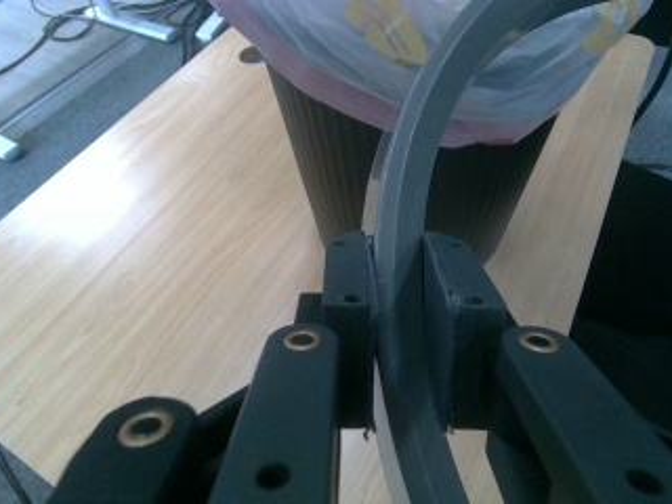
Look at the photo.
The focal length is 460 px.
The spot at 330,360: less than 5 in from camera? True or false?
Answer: true
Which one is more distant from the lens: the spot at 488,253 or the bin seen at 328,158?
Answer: spot at 488,253
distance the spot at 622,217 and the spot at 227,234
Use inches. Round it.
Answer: 18
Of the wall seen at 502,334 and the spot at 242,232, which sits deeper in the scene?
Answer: not in frame
